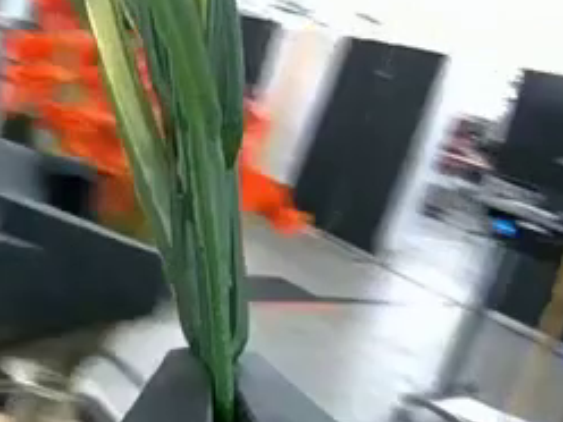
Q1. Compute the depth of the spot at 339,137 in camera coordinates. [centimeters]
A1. The depth is 517.8 cm.

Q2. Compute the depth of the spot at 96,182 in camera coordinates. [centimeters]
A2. The depth is 22.6 cm.

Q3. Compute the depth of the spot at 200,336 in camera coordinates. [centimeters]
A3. The depth is 9.9 cm.

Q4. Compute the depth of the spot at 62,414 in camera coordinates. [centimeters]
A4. The depth is 40.6 cm.

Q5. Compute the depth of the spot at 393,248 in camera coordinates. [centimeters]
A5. The depth is 529.8 cm.

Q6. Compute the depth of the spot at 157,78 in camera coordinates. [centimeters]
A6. The depth is 10.4 cm.

